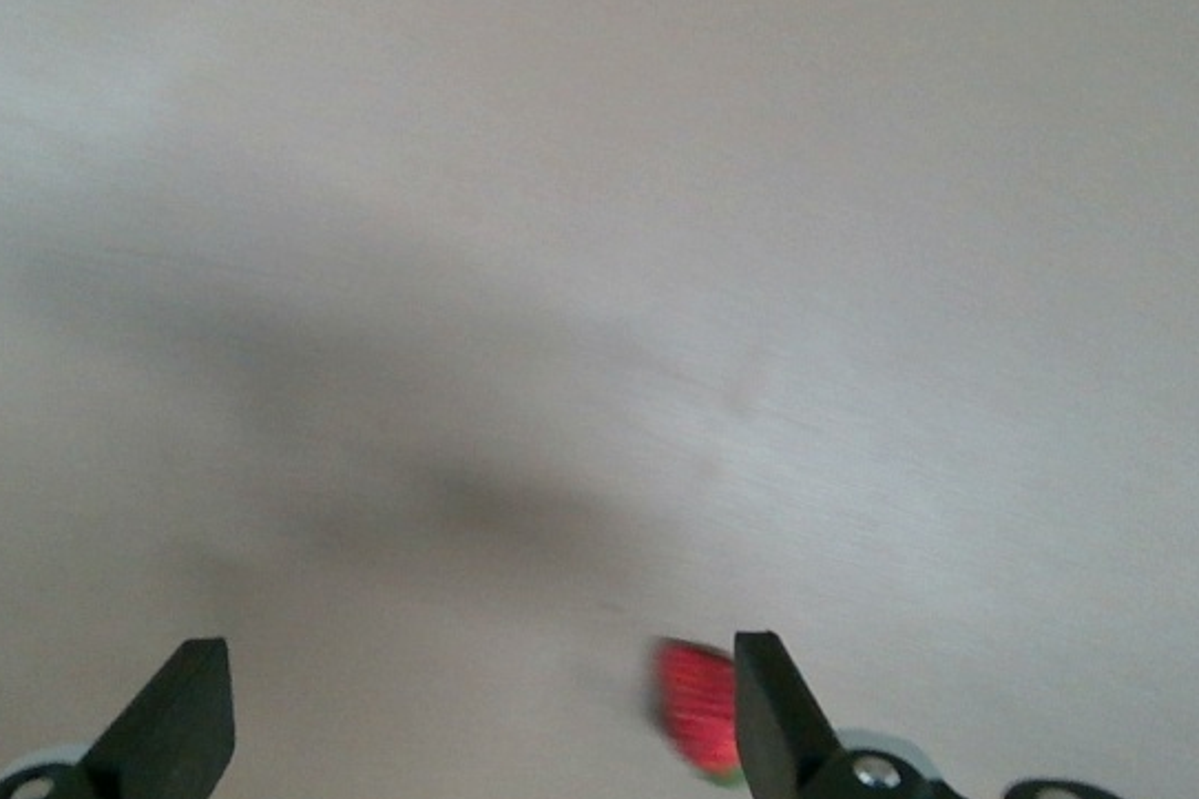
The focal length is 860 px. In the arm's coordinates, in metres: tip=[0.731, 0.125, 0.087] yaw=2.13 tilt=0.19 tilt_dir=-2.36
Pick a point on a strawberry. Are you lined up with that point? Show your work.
Strawberry: at (700, 709)
Where the gripper would land: (514, 562)
Error right in the image ≈ 0.051 m
Error up in the image ≈ -0.035 m
Image right, in the arm's axes = (cos(yaw), sin(yaw)) = (cos(2.13), sin(2.13)) = (-0.531, 0.848)
Image up, in the arm's axes = (-sin(yaw), cos(yaw)) = (-0.848, -0.531)
Move = error right × image right + error up × image up = 0.051 × (-0.531, 0.848) + (-0.035) × (-0.848, -0.531) = (0.003, 0.062) m
Goal = tip + move = (0.731, 0.125) + (0.003, 0.062) = (0.734, 0.187) m
Length of the move = √(0.003² + 0.062²) = 0.062 m
Lined up (within 0.02 m)? 0.062 ≥ 0.02, so no
